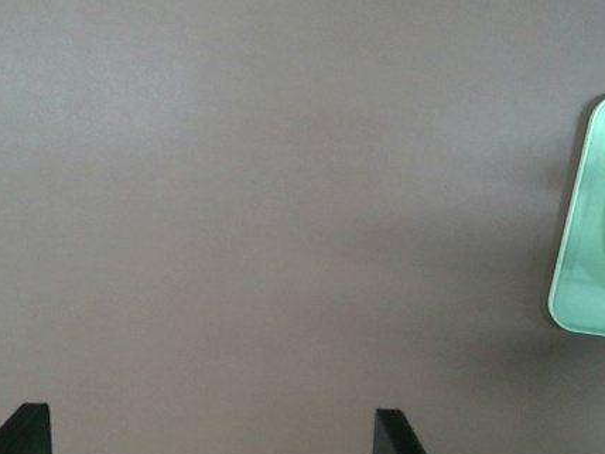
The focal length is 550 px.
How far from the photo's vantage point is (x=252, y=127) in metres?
0.596

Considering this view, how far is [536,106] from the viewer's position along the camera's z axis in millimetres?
617

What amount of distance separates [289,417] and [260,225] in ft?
0.752

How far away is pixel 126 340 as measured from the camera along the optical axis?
0.614 meters

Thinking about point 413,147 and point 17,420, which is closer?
point 17,420

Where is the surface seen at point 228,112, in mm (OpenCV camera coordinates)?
(-81, -124, 592)

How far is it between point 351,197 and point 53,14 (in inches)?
14.89

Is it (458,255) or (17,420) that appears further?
(458,255)

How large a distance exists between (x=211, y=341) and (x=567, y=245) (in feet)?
1.347

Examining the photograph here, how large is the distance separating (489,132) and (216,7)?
323 mm

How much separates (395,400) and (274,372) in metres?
0.144

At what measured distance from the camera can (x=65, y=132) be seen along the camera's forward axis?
580mm

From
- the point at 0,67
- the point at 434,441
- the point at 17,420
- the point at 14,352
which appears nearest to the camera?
the point at 17,420

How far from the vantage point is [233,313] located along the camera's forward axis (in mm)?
620

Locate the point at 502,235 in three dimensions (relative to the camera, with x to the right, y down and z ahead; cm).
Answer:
(22.0, 1.0, 63.2)

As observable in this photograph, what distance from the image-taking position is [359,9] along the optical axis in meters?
0.590

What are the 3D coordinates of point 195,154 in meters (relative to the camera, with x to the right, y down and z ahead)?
(-0.118, -0.079, 0.595)

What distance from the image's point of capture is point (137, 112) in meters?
0.584

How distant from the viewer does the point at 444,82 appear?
0.606m

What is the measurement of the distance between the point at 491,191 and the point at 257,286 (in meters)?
0.278

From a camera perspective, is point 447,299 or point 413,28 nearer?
point 413,28

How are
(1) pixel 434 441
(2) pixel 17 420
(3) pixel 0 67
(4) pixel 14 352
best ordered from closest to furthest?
1. (2) pixel 17 420
2. (3) pixel 0 67
3. (4) pixel 14 352
4. (1) pixel 434 441

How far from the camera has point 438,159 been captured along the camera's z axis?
0.616 meters
